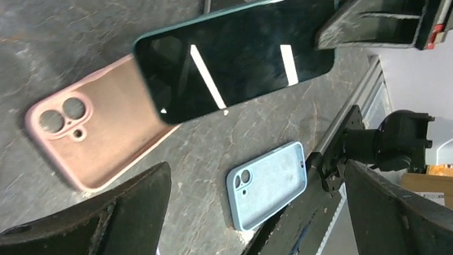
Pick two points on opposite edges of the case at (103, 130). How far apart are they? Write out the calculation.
True span: about 7.7 cm
Endpoints: (74, 84), (128, 168)
Apparent span = sqrt((128 - 74)^2 + (168 - 84)^2) = 100 px
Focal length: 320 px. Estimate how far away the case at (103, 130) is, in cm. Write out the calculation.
Depth = focal length * true span / apparent span = 320 * 7.7 / 100 = 24.6 cm
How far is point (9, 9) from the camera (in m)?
0.21
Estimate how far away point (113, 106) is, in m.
0.26
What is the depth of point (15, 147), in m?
0.21
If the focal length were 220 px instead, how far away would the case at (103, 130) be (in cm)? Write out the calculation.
Depth = focal length * true span / apparent span = 220 * 7.7 / 100 = 16.9 cm
